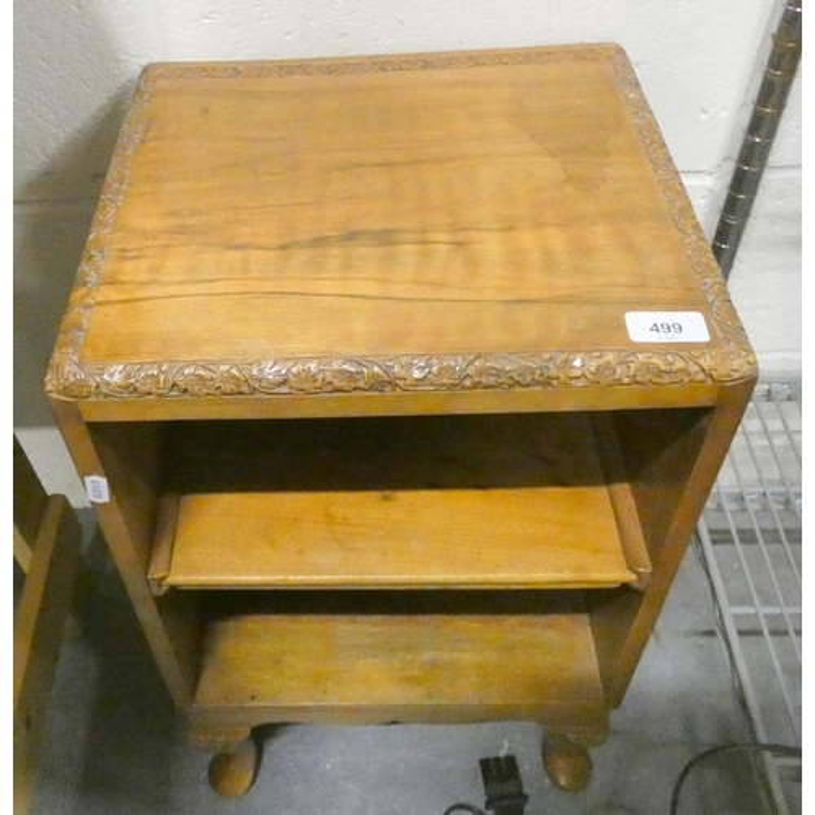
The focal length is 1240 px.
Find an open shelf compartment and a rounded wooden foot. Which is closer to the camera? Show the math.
Open shelf compartment: at (398, 502), depth ≈ 98.4 cm
Rounded wooden foot: at (233, 770), depth ≈ 120.4 cm
Depths: 98.4 < 120.4
Closer: open shelf compartment
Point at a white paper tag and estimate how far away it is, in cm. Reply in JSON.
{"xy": [667, 326], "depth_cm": 80.3}
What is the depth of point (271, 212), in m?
0.878
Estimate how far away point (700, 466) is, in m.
0.842
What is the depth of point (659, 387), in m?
0.794
